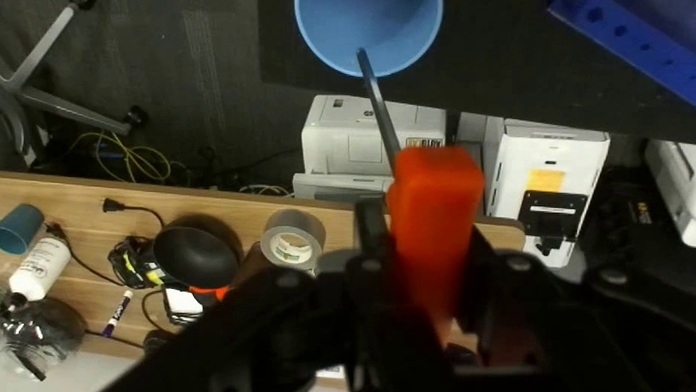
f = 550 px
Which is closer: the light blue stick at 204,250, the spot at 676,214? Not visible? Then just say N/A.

N/A

